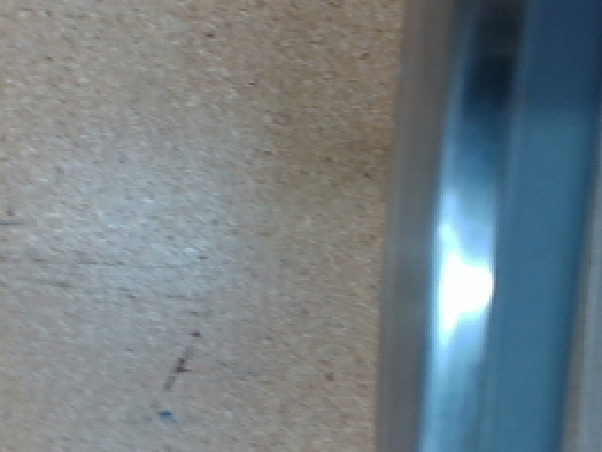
What distance is there between pixel (x=184, y=122) and pixel (x=72, y=44)? Report lengths in centimetres. Roughly is fine.
=> Close to 5 centimetres.
For this image, determine the depth of pixel (x=297, y=244). Report lengths in centimetres. Roughly is fine.
=> The camera is 28 centimetres from pixel (x=297, y=244).
Estimate the camera's range to pixel (x=302, y=106). Report lengths in centimetres. Roughly is fine.
=> 28 centimetres.
What is the Euclidean distance between pixel (x=93, y=317) and pixel (x=311, y=131)? Report lengths in centimetres. Roughly is fine.
=> roughly 11 centimetres
Pixel (x=297, y=244) is how far from pixel (x=269, y=340)? Report lengths in centimetres. Roughly is fine.
=> ~4 centimetres
Camera-to-pixel (x=93, y=317) range? Report lengths in centimetres. Roughly is fine.
=> 28 centimetres or so.
